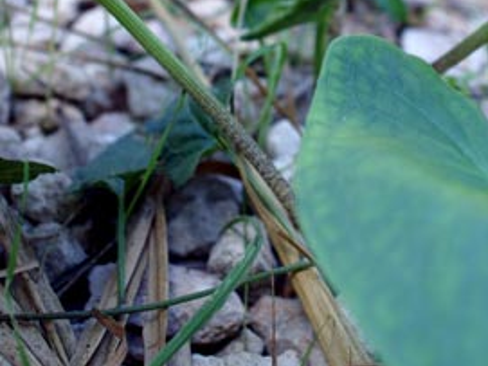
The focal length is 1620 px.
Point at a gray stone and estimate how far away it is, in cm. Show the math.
Pixel: (200, 215)
Endpoints: (173, 253), (225, 179)
Apparent span = sqrt((225 - 173)^2 + (253 - 179)^2) = 90 px
Real span: about 2.0 cm
Depth = focal length * real span / apparent span = 1620 * 2.0 / 90 = 36.0 cm
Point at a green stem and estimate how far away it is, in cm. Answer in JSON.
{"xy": [200, 98], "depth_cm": 32.8}
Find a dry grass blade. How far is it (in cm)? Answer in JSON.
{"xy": [110, 287], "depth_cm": 33.9}
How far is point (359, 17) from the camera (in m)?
0.47
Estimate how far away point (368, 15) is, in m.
0.47
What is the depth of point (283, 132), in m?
0.40
